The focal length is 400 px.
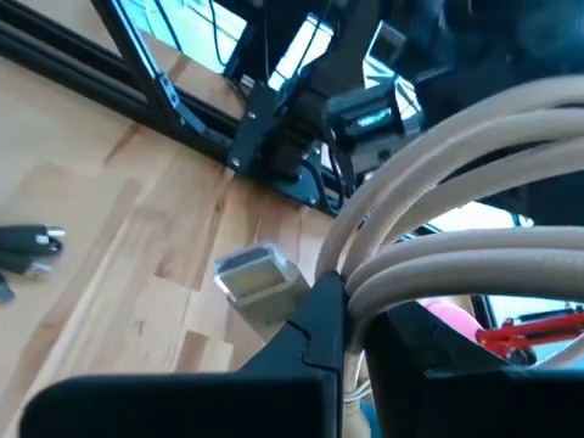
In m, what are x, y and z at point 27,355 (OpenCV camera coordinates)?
(-0.183, 0.095, 0.286)

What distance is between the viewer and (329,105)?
0.536 feet

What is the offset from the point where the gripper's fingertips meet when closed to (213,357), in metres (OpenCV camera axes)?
(-0.086, 0.102, 0.241)

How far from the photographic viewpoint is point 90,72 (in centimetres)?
46.2

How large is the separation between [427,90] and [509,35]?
1.98 inches

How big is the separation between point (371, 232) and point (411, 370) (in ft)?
0.144

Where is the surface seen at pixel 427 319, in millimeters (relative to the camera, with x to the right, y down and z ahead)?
(26, 19, 74)

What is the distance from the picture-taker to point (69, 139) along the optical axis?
0.411m

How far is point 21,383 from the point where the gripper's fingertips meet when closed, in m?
0.275

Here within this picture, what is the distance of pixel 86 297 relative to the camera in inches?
12.91

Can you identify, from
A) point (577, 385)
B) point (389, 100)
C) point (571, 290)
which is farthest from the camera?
point (389, 100)

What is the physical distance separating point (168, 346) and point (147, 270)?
0.072 metres

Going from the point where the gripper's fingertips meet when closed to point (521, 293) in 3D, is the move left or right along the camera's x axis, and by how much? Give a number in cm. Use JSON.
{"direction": "right", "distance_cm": 1.9}

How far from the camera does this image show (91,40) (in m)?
0.484

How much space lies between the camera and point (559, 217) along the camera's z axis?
128mm

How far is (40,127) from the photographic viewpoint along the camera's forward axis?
1.320 ft

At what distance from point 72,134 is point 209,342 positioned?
0.834 feet

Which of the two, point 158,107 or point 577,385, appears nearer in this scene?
point 577,385

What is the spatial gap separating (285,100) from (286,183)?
0.351ft

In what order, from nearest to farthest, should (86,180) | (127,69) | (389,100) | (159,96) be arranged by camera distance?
(389,100) < (86,180) < (159,96) < (127,69)

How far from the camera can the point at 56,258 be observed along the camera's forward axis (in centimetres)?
33.5

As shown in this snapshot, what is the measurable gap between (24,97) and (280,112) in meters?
0.259

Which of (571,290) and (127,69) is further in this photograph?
(127,69)

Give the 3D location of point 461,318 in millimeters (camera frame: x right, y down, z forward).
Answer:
(225, 131, 504)

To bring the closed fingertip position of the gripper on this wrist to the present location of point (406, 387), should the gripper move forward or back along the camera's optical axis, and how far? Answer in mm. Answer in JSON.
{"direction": "back", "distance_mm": 45}

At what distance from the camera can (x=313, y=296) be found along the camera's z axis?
0.286 feet

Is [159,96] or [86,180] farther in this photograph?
[159,96]
